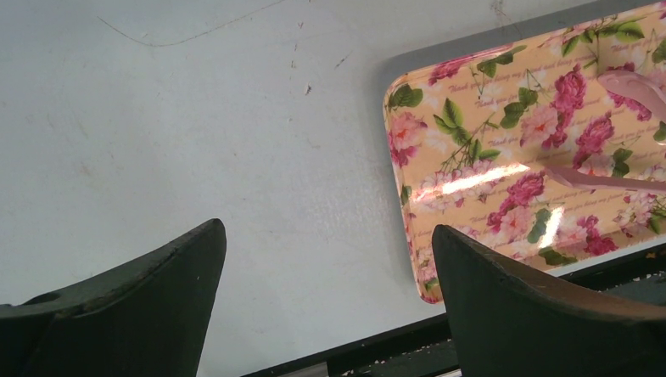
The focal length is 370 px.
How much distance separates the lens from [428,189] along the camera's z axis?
308mm

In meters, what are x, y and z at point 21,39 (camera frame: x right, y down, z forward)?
(-0.202, -0.096, 0.233)

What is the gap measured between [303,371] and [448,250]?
298 millimetres

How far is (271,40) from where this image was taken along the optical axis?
0.254 metres

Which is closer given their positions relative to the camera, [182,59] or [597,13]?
[182,59]

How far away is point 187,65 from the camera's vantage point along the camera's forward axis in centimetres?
25.2

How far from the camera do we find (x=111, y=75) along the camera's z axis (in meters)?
0.248

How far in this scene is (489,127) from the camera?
0.295 m

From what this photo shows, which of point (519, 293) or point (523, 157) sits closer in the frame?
point (519, 293)

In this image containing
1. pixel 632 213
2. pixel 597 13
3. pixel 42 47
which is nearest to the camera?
pixel 42 47

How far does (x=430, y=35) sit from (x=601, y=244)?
0.264 m

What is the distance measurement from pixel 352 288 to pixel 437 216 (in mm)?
102

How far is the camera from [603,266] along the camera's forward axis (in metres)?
0.381

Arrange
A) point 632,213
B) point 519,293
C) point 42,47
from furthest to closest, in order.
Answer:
1. point 632,213
2. point 42,47
3. point 519,293

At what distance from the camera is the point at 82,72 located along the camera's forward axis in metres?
0.245

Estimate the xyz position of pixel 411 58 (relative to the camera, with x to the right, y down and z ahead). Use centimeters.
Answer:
(5.9, -9.7, 27.1)

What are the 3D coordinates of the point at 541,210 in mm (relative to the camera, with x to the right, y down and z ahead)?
(190, 20, 331)

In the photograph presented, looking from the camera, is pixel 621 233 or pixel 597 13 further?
pixel 621 233

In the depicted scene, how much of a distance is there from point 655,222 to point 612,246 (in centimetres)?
5.3

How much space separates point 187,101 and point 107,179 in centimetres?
8.7

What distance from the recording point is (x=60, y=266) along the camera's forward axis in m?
0.291

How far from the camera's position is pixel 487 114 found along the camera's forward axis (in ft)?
0.954

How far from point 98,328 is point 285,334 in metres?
0.301
